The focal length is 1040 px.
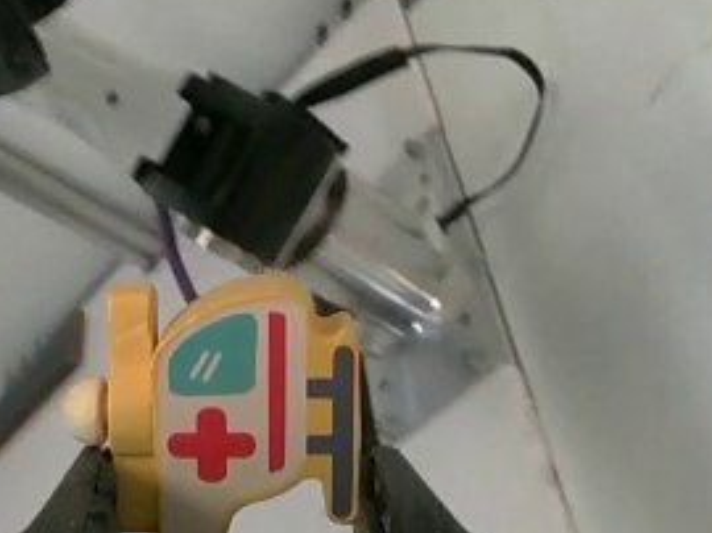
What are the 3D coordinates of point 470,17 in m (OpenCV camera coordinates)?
(0.072, -0.160, 0.684)

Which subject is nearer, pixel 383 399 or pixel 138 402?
pixel 138 402

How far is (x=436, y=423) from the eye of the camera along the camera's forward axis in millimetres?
514

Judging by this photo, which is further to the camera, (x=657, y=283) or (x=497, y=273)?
(x=497, y=273)

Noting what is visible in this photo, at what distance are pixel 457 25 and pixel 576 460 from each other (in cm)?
34.4

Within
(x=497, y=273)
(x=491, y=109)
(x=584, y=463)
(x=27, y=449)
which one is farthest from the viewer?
(x=27, y=449)

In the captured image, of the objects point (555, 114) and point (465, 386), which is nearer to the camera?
point (465, 386)

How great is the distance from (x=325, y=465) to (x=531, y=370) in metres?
0.366

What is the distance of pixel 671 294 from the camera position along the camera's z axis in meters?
0.449

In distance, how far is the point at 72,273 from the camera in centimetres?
98.2

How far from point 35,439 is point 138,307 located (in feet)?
2.702

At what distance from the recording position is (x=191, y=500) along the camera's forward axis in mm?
131

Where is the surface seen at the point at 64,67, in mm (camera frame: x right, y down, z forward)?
(-137, -93, 480)

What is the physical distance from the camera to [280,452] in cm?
13.2

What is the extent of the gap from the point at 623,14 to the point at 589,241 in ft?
0.457

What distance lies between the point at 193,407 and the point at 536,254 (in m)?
0.410

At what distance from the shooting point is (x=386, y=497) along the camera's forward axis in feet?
0.393

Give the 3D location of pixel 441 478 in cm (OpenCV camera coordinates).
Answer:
(4.0, 10.0, 49.1)

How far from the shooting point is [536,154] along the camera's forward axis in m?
0.564

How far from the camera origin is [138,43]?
2.792 ft

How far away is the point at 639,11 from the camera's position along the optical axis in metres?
0.555

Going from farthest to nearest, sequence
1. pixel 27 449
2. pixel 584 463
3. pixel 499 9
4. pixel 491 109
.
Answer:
pixel 27 449
pixel 499 9
pixel 491 109
pixel 584 463

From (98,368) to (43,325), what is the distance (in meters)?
0.185
